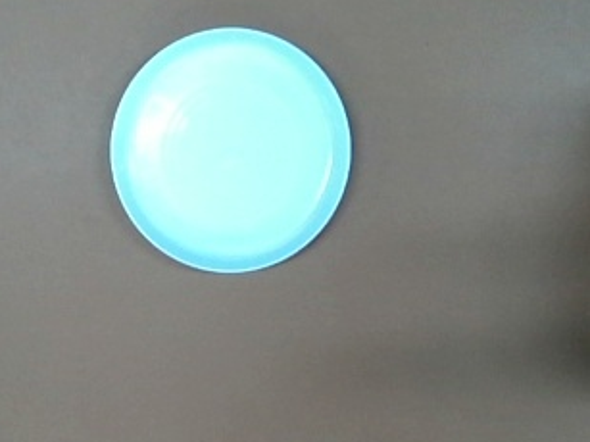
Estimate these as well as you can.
Question: If I'm looking through this camera, how far away is the surface at (398, 52)?
a) 153.5cm
b) 60.2cm
c) 96.2cm
d) 245.0cm
Answer: b)

Question: What's the camera's distance to the surface at (58, 175)?
a) 29.8cm
b) 42.2cm
c) 59.6cm
Answer: c)

Question: I want to know how far the surface at (466, 179) is from the camera.
a) 61.2cm
b) 99.1cm
Answer: a)

